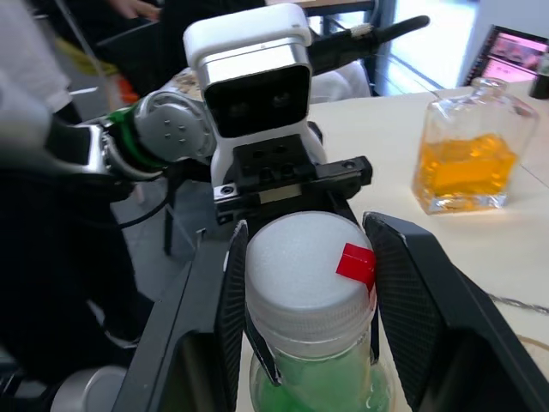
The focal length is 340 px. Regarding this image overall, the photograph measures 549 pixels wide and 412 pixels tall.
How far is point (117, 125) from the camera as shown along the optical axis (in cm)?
27.2

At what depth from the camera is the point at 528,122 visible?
32.2 centimetres

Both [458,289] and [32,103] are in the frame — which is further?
[32,103]

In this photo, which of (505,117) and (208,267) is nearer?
(208,267)

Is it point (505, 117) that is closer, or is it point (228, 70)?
point (228, 70)

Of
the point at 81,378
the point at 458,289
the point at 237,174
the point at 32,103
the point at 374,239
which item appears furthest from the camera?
the point at 81,378

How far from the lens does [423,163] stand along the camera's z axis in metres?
0.383

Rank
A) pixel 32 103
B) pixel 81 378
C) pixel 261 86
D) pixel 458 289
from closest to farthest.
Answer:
1. pixel 458 289
2. pixel 261 86
3. pixel 32 103
4. pixel 81 378

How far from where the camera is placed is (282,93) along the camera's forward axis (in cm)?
12.7

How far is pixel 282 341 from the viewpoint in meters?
0.095

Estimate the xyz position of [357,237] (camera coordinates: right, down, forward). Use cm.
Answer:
(2.3, 1.0, 9.4)

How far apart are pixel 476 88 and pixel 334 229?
12.93 inches

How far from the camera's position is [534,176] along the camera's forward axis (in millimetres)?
433

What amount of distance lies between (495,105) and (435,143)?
0.064 m

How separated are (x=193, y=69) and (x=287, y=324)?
0.089 m

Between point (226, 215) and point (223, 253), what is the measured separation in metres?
0.065

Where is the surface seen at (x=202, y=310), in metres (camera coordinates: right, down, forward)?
(-0.013, 0.019, 0.061)

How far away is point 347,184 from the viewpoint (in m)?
0.151

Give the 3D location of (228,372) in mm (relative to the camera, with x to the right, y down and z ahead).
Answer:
(-9, 34, 68)

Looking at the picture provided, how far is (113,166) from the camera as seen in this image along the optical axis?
0.953ft

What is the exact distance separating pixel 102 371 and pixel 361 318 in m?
0.331

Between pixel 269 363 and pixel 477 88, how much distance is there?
35.2 centimetres

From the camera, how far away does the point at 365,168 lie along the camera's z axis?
15.0 centimetres
